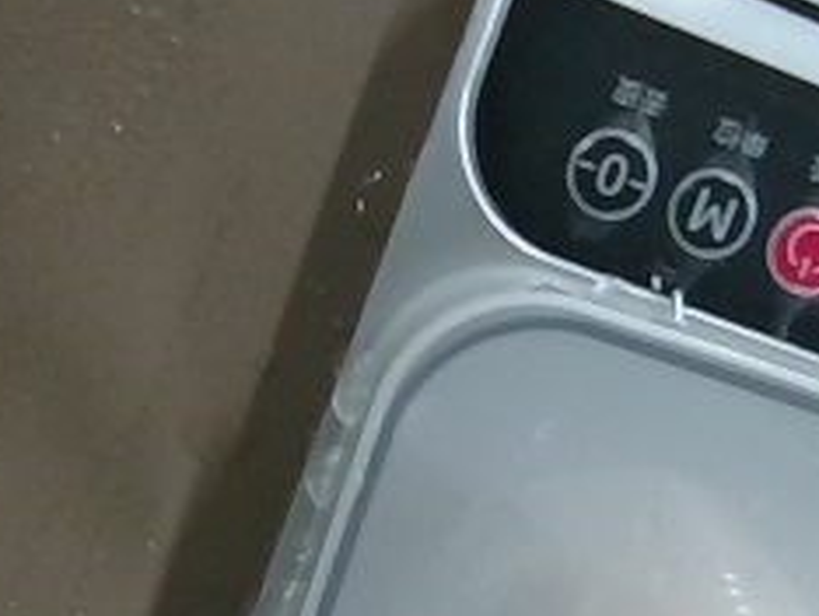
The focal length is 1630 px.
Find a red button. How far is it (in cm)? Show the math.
Pixel: (806, 250)
Opposite edges: (810, 208), (810, 295)
Span in the image = 295 - 208 = 87 px
Actual span ≈ 1.2 cm
Distance from the camera = focal length · actual span / span in the image = 1630 · 1.2 / 87 = 22.5 cm
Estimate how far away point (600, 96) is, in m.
0.21
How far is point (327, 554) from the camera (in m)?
0.20
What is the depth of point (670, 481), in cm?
20.6
